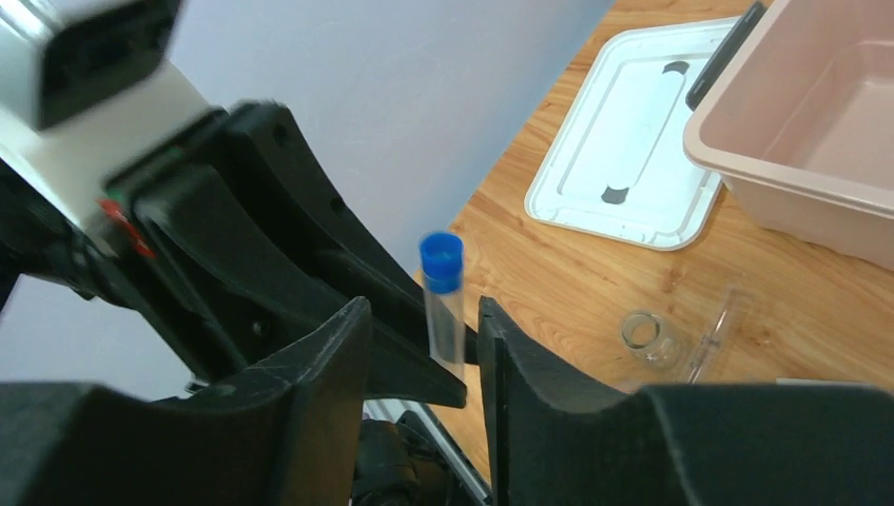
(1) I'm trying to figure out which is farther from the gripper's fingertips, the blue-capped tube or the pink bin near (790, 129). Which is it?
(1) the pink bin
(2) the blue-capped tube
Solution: 1
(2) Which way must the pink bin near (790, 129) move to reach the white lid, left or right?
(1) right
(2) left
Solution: 2
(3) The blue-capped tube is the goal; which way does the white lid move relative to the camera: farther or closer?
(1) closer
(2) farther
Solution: 1
